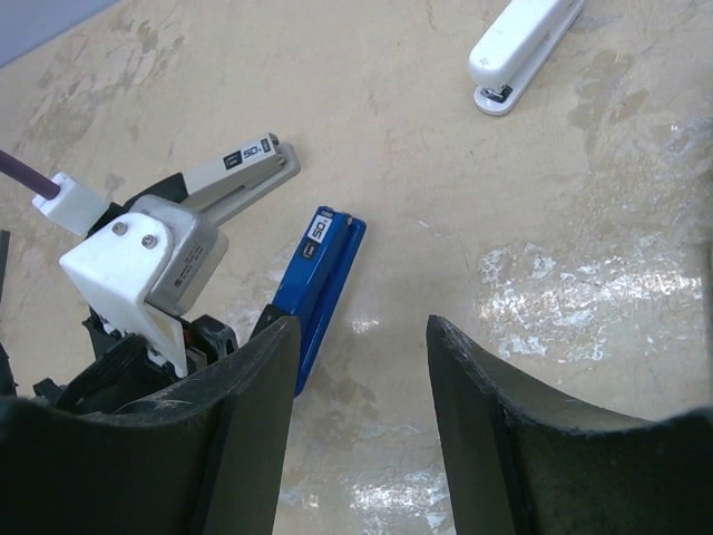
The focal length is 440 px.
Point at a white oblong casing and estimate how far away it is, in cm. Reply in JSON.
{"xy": [78, 206], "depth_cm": 18.2}
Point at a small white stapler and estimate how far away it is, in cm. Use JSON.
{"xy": [520, 39], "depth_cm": 27.1}
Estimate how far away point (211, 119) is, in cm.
43.1
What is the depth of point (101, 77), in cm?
51.6
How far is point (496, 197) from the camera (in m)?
0.307
